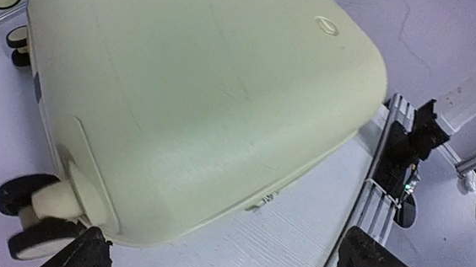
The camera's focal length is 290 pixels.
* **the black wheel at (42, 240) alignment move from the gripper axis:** 12 cm to the left / 5 cm down
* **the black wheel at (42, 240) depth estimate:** 14 cm
